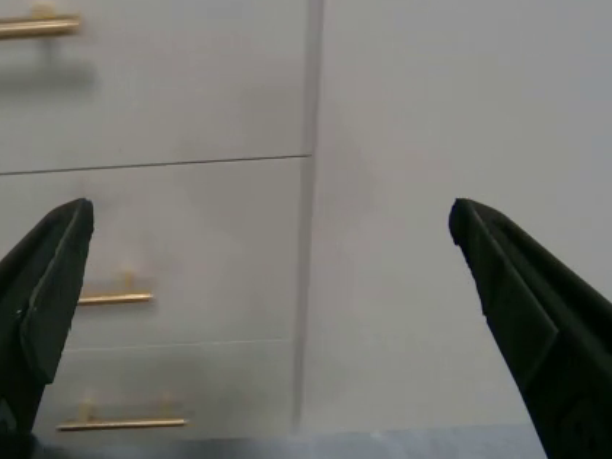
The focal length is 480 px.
[request] 26 cm — is point <292, 302> closer than that to the camera?
[reply] no
[request] What's the distance from my viewpoint to point <445, 12> (cm)?
[reply] 28 cm, roughly.
[request] What's the extra depth of point <480, 432> beyond point <423, 268> (cm)?
[reply] Something like 27 cm.
